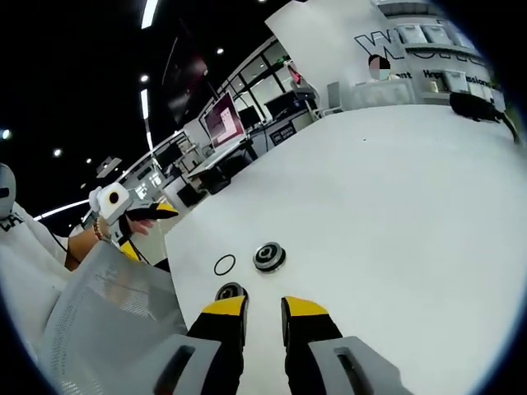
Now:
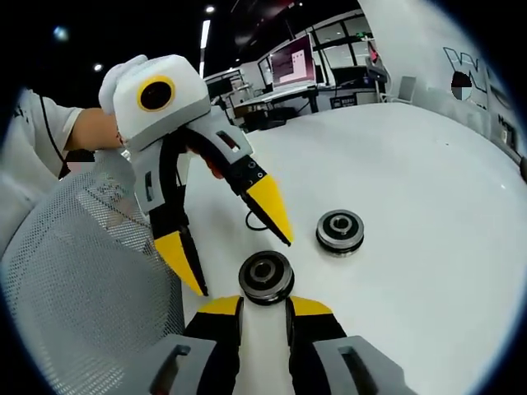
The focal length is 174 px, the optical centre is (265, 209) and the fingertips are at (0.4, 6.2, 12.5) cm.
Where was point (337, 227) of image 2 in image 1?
[263, 255]
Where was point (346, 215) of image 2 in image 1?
[269, 245]
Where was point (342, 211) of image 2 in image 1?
[268, 244]
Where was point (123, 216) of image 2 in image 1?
[129, 288]
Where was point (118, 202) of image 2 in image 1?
[119, 278]
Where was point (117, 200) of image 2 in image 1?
[118, 277]
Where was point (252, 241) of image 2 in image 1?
[219, 281]
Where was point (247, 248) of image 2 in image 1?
[217, 286]
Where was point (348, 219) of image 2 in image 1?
[270, 247]
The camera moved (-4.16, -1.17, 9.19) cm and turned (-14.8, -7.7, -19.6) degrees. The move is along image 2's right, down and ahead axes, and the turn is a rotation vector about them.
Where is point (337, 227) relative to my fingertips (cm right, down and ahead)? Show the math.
In image 1: (263, 255)
Lens distortion: small
Corrected for the turn = (263, 255) rotated by (14.8, 7.7, 19.6) degrees = (278, 211)
Disparity in x = 278 - 337 = -59 px
Pixels from centre = 278 - 265 = 13 px
Depth = (focal length × move right - pixels from centre × move ahead) / disparity = (174 × (-4.16) - 13 × 9.19) / (-59) = (-723.84 - 119.47) / (-59) = -843.31 / (-59) = 14.3 cm
Right of the camera ≈ 6.3 cm
Down from the camera ≈ 1.6 cm
Offset = (right, down, depth) - fingertips = (6.3, 1.6, 14.3) - (0.4, 6.2, 12.5) = (5.9, -4.6, 1.8) cm
Between the fingers? no
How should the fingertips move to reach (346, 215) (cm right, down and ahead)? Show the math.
In image 1: (269, 245)
Lens distortion: too large to triangulate
Depth by eye ≈ 14.5 cm
Right of the camera ≈ 7.3 cm
Down from the camera ≈ 0.5 cm
Offset = (right, down, depth) - fingertips = (7.3, 0.5, 14.5) - (0.4, 6.2, 12.5) = (6.9, -5.7, 2.0) cm
Between the fingers? no
